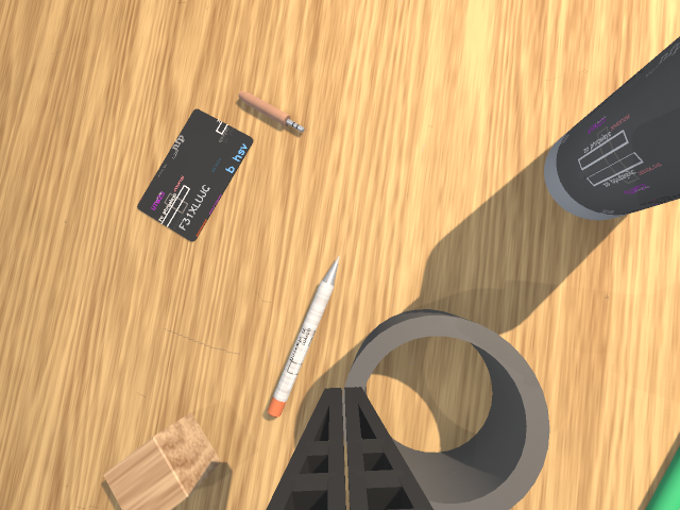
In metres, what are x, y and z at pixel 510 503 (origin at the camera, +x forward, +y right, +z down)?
(0.148, 0.077, 0.112)

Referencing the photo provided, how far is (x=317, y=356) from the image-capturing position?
0.700ft

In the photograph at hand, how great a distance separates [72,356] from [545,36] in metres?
0.393

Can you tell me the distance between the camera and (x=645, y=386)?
0.187 meters

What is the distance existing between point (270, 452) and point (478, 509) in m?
0.125

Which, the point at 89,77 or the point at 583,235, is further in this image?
the point at 89,77

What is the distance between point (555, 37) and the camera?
214 mm

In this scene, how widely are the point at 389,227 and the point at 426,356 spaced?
0.085 m

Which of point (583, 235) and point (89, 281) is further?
point (89, 281)

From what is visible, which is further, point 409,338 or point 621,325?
point 621,325

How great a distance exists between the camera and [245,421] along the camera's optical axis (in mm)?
215

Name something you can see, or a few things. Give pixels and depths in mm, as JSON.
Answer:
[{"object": "plug", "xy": [269, 111], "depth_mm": 227}, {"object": "cube", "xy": [164, 468], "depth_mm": 181}, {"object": "pen", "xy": [303, 342], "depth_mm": 206}, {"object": "card", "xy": [194, 174], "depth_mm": 237}]

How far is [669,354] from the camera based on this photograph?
7.38 inches

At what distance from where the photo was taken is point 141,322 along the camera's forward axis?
0.232m

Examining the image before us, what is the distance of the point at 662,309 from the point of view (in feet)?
0.624

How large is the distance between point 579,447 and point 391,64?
10.49 inches

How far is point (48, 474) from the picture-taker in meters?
0.229

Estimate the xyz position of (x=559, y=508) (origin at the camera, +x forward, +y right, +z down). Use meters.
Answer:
(0.187, 0.125, 0.144)
